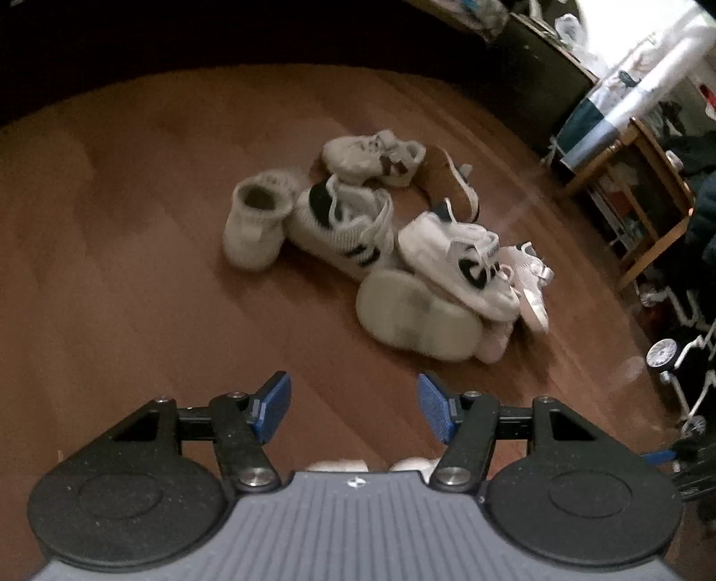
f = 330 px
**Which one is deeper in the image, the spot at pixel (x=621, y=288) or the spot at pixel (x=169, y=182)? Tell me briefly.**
The spot at pixel (x=621, y=288), by depth.

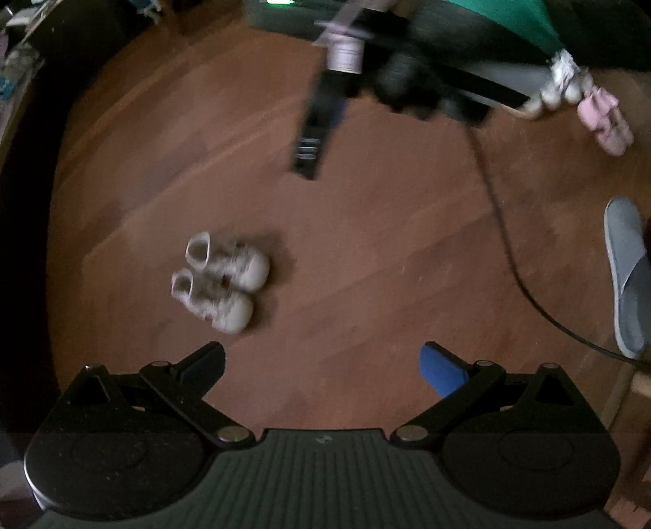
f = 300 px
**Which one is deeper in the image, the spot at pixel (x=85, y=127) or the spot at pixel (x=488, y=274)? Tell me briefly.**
The spot at pixel (x=85, y=127), by depth.

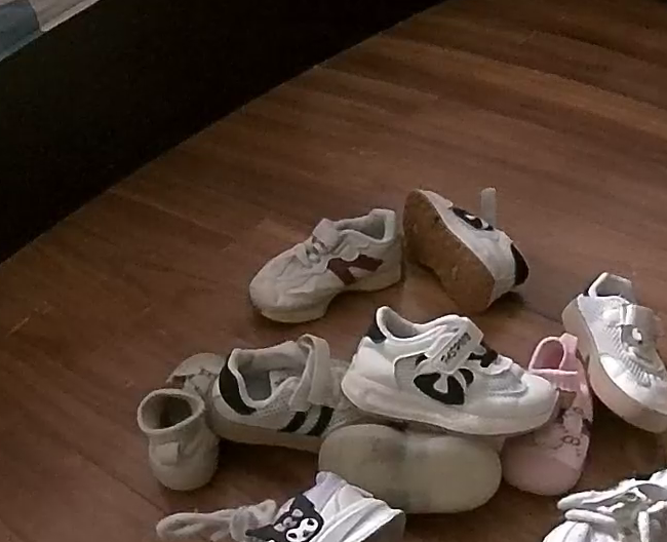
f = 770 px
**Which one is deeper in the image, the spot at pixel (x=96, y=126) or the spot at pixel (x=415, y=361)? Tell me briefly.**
The spot at pixel (x=96, y=126), by depth.

